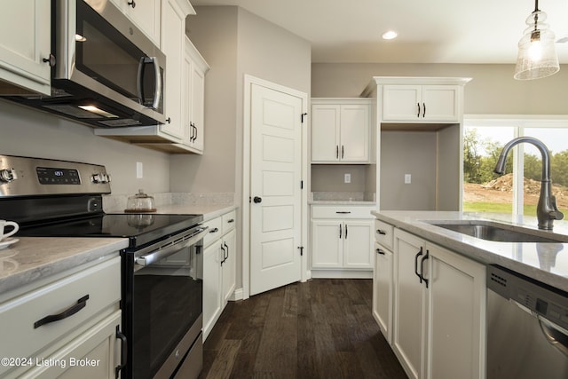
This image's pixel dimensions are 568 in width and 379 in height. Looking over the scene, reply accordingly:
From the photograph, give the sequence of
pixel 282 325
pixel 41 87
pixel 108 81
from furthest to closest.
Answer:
pixel 282 325
pixel 108 81
pixel 41 87

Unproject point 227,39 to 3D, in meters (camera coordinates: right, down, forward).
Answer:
(-0.54, -1.44, 2.78)

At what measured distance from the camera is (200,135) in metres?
2.63

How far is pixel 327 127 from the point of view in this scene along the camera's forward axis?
3.61m

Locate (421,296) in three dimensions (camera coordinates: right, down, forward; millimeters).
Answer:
(634, 492, 1343)

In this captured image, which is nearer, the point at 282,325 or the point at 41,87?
the point at 41,87

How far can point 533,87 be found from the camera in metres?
4.02

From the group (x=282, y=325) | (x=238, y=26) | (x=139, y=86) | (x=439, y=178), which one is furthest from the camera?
(x=439, y=178)

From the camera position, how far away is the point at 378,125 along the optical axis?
339 cm

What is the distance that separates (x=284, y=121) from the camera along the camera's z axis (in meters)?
3.07

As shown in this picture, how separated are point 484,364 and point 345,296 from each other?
2053 millimetres

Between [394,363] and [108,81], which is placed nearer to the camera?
[108,81]

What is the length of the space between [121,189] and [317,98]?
245cm

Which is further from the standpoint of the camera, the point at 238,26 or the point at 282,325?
the point at 238,26

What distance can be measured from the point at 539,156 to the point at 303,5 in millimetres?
3856

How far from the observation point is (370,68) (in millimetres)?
4020

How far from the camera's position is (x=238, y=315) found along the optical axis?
2395mm

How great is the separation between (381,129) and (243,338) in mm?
3040

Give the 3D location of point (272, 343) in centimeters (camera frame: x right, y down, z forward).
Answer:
(-8, 105, 197)

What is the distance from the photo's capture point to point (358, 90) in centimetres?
402

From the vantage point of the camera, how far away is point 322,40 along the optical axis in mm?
3434

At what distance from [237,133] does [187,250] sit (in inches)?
61.9

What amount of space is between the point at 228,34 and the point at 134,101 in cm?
174
